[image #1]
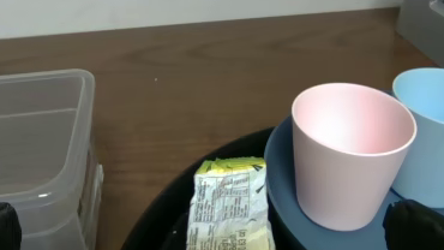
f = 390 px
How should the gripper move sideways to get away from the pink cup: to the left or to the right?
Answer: left
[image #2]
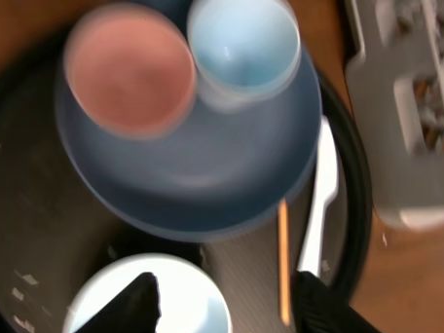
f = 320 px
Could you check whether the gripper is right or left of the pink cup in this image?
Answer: right
